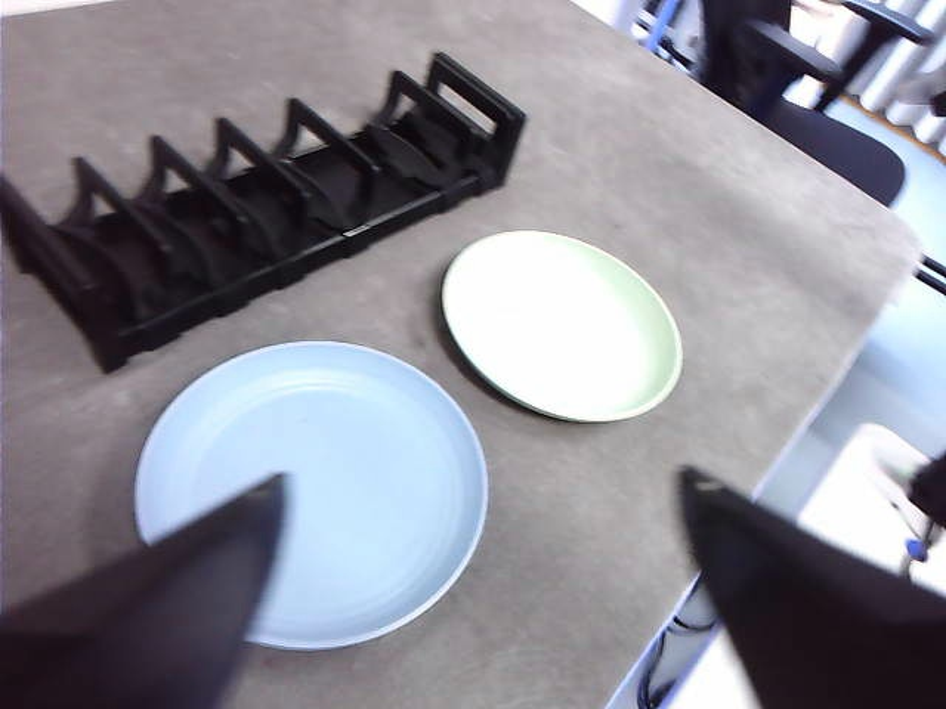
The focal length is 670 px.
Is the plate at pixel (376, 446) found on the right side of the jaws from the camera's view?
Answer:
no
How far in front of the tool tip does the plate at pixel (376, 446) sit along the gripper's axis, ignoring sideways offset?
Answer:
Still 278 mm.
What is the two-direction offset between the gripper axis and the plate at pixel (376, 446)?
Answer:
Go 71 mm to the left and 140 mm down.
